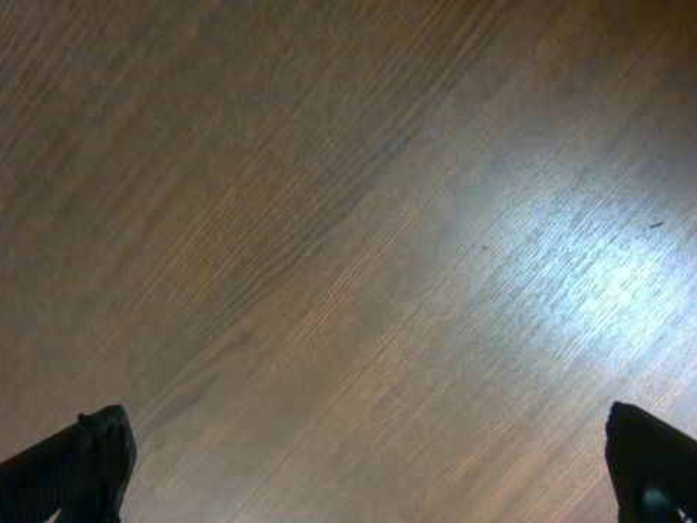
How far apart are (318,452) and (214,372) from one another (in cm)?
9.3

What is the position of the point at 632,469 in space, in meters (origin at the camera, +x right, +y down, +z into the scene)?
(0.051, 0.037, 0.083)

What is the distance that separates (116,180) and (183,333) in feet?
0.33

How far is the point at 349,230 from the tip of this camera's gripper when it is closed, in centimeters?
20.8

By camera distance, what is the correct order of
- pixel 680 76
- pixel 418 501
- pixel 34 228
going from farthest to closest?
pixel 418 501 → pixel 680 76 → pixel 34 228

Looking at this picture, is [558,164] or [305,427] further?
[305,427]

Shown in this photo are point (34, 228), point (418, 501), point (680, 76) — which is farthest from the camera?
point (418, 501)

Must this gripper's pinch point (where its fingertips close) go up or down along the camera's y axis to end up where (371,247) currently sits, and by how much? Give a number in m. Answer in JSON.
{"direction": "up", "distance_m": 0.043}

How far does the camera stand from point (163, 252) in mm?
286

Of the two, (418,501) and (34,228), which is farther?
(418,501)

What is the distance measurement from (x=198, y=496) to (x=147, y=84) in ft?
0.88

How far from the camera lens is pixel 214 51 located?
26.4cm

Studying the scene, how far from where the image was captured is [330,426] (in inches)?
12.80

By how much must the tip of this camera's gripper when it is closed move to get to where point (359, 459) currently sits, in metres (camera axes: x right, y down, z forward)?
(0.006, 0.106, 0.239)

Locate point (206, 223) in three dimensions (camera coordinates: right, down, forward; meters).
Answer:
(-0.085, -0.023, 0.285)

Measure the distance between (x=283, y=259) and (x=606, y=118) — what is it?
0.738 feet

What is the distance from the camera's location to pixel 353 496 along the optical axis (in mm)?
340

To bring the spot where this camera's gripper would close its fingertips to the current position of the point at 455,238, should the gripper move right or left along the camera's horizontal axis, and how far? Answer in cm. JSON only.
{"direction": "right", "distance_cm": 6.7}

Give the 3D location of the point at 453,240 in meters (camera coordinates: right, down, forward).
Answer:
(0.068, -0.014, 0.305)

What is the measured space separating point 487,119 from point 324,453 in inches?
9.77

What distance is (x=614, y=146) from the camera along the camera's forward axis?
30.2cm

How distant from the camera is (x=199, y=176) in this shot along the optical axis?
27.8cm

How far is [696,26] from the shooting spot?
0.29 m

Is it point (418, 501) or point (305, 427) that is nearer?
point (305, 427)

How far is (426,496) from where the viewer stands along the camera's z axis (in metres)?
0.35

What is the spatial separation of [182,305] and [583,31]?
0.30 meters

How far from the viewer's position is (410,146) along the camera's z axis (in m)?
0.29
